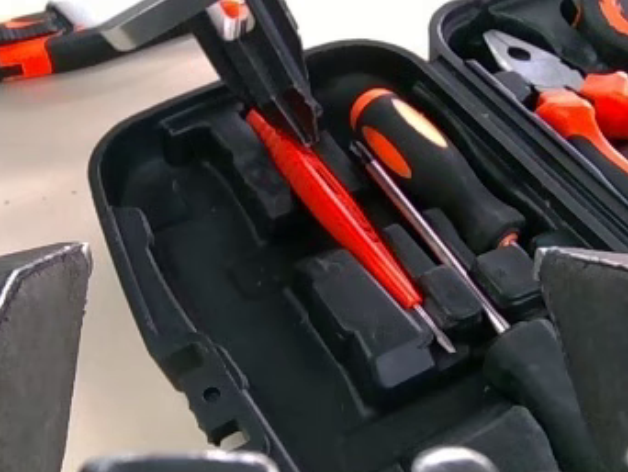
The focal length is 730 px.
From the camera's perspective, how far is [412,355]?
21.5 cm

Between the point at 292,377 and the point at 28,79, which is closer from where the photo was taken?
the point at 292,377

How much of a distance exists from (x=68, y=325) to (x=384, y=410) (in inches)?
5.55

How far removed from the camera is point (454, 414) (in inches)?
8.44

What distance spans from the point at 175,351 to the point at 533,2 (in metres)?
0.22

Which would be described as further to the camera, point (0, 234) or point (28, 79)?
point (28, 79)

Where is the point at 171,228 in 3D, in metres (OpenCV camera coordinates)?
(-0.051, -0.003, 0.259)

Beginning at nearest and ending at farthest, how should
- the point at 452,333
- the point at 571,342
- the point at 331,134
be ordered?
1. the point at 571,342
2. the point at 452,333
3. the point at 331,134

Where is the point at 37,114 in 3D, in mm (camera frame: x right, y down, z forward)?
(-118, -52, 303)

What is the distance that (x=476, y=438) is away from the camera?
0.649ft

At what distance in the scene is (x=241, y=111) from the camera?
27.1 cm

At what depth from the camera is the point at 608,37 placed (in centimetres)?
29.9

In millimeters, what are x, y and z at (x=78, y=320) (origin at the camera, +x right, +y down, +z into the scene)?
(-32, 11, 97)

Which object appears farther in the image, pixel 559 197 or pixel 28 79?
pixel 28 79

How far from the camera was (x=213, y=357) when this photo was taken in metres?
0.20

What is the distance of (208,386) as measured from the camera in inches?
7.84

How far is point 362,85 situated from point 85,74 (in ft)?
0.41

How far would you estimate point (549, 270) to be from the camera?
4.04 inches

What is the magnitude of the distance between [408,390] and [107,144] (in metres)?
0.13

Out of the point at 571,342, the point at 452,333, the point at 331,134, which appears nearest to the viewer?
the point at 571,342

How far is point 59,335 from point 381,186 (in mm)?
184

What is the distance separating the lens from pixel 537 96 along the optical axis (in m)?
0.28

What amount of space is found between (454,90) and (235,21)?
0.09m
